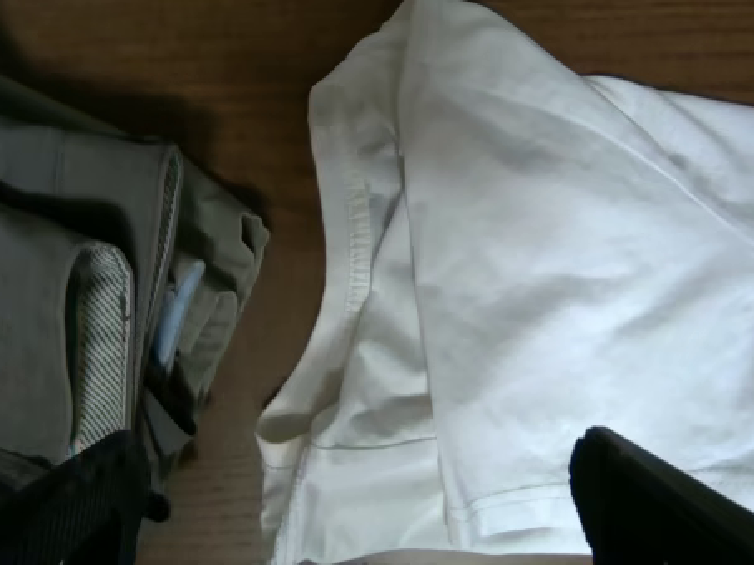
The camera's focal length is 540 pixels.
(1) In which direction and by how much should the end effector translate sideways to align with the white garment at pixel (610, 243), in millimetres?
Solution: 115 millimetres to the right
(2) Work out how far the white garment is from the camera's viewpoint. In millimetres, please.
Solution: about 248 millimetres
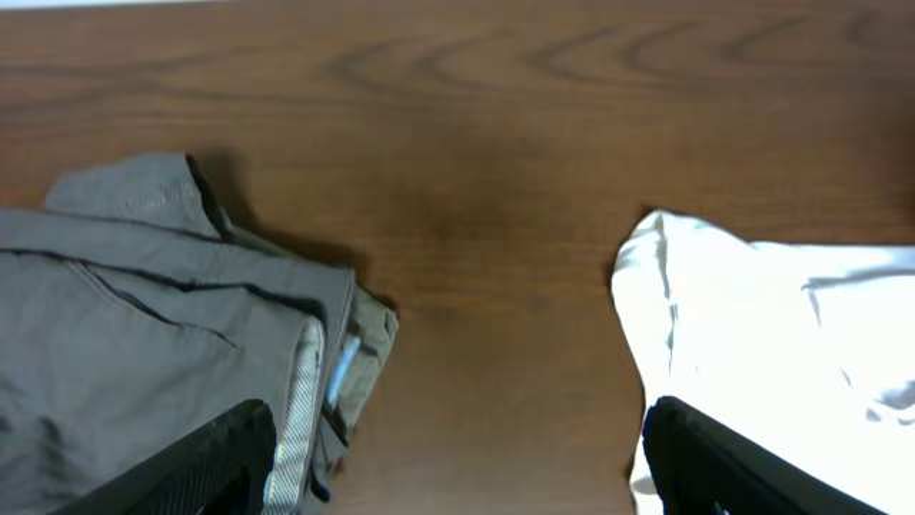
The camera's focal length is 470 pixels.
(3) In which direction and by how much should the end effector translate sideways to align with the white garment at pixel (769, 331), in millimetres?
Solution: 247 millimetres to the right
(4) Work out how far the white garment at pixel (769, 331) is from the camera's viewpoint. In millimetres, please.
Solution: about 370 millimetres
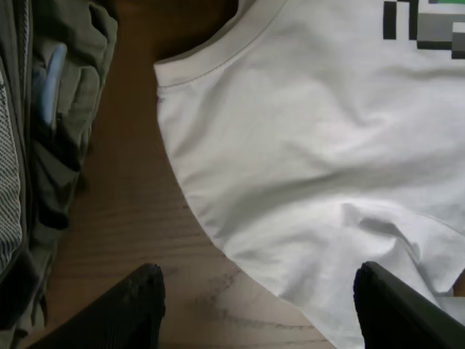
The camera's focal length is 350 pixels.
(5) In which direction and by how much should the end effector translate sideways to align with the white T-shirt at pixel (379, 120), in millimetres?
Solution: 85 millimetres to the right
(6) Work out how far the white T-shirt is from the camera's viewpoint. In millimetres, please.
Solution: about 246 millimetres
